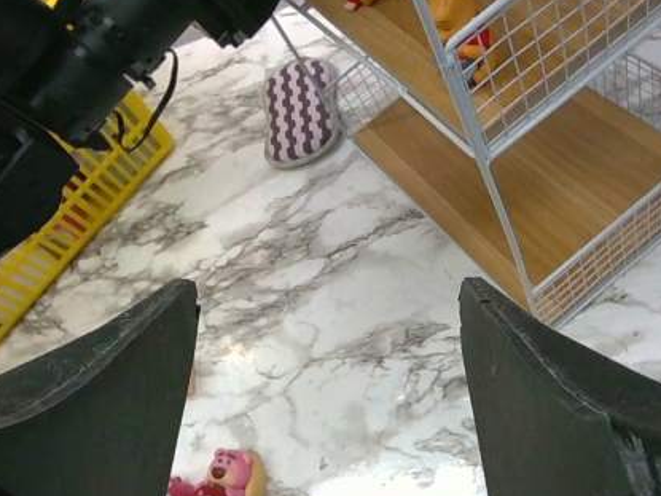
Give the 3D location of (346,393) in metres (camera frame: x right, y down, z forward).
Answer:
(0.014, 0.124, 0.545)

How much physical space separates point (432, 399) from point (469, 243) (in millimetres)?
137

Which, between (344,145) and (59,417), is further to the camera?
(344,145)

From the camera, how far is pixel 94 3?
1.174 feet

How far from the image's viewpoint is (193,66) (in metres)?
0.863

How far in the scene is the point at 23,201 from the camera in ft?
1.212

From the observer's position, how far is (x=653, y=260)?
48.3cm

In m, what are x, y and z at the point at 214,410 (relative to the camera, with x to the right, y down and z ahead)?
(-0.108, 0.151, 0.595)

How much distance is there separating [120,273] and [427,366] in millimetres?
391

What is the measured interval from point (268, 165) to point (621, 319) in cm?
40.6

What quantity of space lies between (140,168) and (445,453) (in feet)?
1.631

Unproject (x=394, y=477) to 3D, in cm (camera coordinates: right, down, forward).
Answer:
(5.0, 17.8, 49.6)

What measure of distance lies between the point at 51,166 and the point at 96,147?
5.8cm

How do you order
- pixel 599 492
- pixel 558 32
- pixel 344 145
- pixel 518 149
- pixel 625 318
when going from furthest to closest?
pixel 344 145 > pixel 518 149 > pixel 625 318 > pixel 558 32 > pixel 599 492

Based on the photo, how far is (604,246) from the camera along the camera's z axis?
17.61 inches

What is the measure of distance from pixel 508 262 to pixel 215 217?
1.113 feet

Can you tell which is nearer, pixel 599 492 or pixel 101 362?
pixel 599 492

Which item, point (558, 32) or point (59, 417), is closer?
point (59, 417)

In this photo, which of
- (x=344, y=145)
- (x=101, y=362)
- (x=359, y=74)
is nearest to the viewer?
(x=101, y=362)

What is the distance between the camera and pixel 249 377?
0.595m

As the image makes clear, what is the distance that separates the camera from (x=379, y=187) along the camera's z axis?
0.630 meters

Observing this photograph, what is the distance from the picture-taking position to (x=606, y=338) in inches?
18.64

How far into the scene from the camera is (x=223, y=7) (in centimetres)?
37.8
